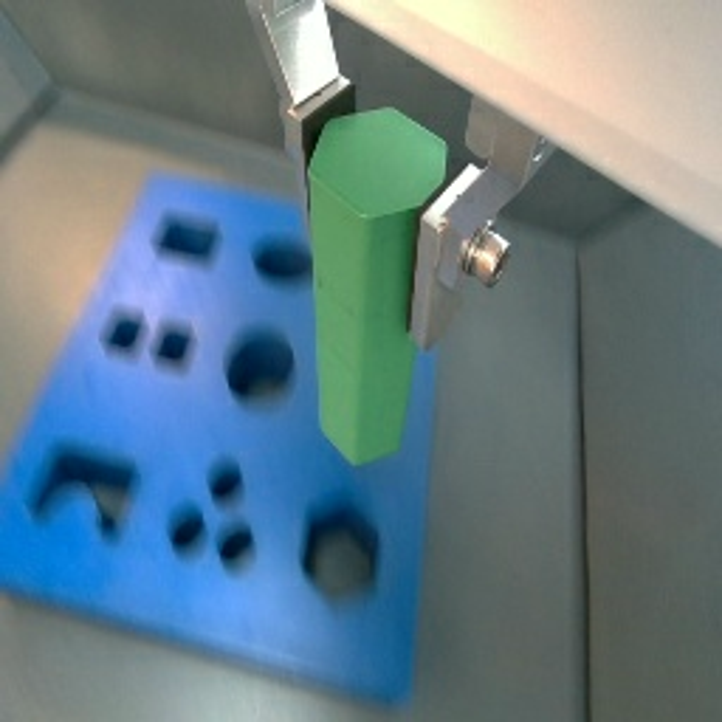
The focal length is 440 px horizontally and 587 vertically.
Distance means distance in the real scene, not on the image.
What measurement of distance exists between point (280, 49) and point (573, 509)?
286mm

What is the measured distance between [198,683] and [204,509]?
0.08m

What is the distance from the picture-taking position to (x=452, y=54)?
3.11 inches

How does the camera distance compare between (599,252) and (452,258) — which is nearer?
(452,258)

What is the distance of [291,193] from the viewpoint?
0.41 meters

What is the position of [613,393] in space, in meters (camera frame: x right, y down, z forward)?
(0.185, 0.017, 0.310)

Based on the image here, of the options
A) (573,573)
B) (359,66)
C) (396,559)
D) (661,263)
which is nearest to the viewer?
(396,559)

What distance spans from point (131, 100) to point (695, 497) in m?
0.53

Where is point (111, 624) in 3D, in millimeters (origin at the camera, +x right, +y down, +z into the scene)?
(-139, 114, 251)

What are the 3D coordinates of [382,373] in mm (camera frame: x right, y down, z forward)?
(10, 3, 151)

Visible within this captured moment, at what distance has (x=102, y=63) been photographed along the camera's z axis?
1.406 ft

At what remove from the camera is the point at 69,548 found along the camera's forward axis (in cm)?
22.0

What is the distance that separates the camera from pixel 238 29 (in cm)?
36.9

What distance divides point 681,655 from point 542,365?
167 mm

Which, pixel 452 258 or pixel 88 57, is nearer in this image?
pixel 452 258

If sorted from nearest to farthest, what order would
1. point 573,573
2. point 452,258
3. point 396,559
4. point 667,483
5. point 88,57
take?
point 452,258 < point 396,559 < point 667,483 < point 573,573 < point 88,57

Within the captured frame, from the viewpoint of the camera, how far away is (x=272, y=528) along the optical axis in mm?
231

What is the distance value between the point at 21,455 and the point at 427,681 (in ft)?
0.80

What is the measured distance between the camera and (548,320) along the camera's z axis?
0.37m

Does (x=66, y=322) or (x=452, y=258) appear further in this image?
(x=66, y=322)

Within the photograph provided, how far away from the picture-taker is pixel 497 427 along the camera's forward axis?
1.056ft

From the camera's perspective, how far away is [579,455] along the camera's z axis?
317mm

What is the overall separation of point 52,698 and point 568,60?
30.8cm
